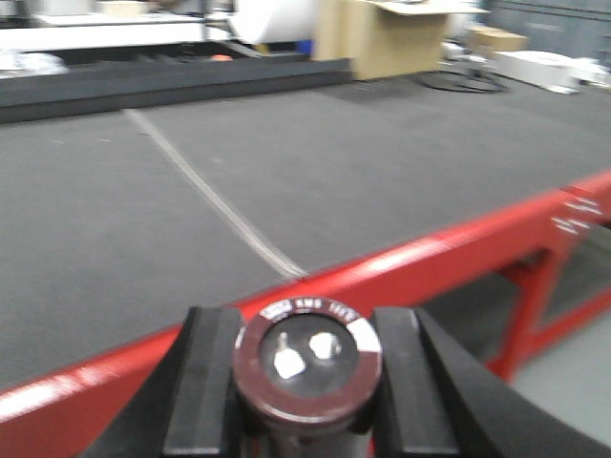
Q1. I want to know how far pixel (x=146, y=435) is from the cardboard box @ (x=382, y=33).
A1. About 56.8 inches.

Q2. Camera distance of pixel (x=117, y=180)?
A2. About 38.0 inches.

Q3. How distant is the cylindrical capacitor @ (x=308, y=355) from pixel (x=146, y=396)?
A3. About 1.2 inches.

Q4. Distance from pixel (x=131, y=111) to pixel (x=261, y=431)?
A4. About 52.9 inches.

